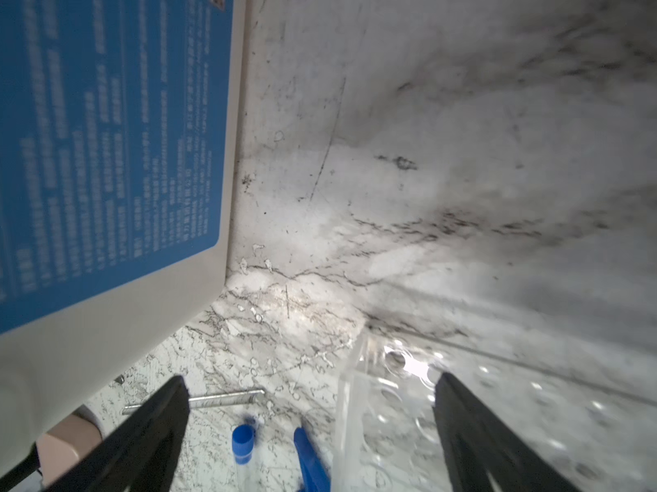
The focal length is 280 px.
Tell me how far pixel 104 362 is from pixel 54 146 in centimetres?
7.6

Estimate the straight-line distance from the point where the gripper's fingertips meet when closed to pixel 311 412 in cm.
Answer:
9.3

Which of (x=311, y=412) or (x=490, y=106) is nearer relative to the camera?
(x=490, y=106)

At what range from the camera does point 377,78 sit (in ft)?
0.378

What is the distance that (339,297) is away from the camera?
148 millimetres

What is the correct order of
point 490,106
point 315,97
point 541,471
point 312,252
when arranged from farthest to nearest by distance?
point 312,252, point 315,97, point 490,106, point 541,471

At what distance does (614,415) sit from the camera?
0.378 ft

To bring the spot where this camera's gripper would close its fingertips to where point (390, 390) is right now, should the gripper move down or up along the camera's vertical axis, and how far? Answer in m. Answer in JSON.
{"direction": "down", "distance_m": 0.023}

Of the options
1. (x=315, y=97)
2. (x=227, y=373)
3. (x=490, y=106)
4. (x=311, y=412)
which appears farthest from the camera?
(x=227, y=373)

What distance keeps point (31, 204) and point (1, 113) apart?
0.070 feet

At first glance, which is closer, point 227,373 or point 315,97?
point 315,97

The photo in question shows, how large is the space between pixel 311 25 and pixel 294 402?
19.5cm

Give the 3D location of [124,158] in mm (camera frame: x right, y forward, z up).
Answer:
(-68, 86, 27)

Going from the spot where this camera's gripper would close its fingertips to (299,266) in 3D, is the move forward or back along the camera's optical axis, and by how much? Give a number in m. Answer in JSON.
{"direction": "forward", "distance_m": 0.056}

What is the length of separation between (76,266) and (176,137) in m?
0.055

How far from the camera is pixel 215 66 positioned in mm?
112

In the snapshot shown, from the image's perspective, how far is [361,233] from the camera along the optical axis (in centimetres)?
13.4

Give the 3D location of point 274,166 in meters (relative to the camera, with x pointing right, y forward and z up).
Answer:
(-0.029, 0.143, 0.040)

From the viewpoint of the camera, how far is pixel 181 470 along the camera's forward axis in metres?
0.256

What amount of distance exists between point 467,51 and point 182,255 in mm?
140

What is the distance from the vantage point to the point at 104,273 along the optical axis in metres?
0.091

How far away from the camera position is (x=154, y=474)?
7.7cm

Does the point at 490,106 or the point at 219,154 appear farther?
the point at 219,154

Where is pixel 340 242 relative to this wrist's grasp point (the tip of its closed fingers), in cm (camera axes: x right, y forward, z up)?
(1.4, 4.4, 4.9)

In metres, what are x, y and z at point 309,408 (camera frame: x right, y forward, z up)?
(-0.013, 0.174, -0.095)

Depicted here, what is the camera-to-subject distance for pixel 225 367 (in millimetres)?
197

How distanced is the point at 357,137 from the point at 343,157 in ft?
0.033
